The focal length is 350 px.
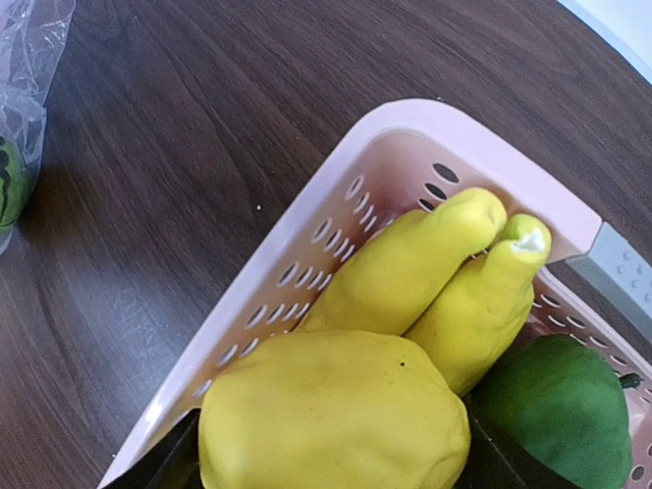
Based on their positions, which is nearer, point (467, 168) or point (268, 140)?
point (467, 168)

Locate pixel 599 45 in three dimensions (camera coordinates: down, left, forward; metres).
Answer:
(-0.128, -0.174, 0.151)

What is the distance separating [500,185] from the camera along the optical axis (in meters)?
0.077

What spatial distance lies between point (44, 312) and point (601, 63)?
0.413 meters

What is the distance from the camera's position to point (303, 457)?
61 millimetres

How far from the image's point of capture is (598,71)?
5.88 inches

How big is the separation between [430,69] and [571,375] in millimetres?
158

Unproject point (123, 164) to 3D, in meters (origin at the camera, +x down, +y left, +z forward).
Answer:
(-0.049, 0.131, 0.188)

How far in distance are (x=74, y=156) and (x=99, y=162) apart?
1.26 inches

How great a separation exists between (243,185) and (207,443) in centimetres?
13.0

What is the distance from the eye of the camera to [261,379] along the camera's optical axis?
2.98 inches

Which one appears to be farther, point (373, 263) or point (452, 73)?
point (452, 73)

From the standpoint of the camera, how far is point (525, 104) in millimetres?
155

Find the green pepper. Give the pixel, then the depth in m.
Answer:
(555,402), 0.080 m

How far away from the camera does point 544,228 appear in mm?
73

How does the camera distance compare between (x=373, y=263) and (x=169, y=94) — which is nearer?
(x=373, y=263)

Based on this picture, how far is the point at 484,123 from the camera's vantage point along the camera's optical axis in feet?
0.516

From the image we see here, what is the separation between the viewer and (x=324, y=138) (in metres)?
0.169
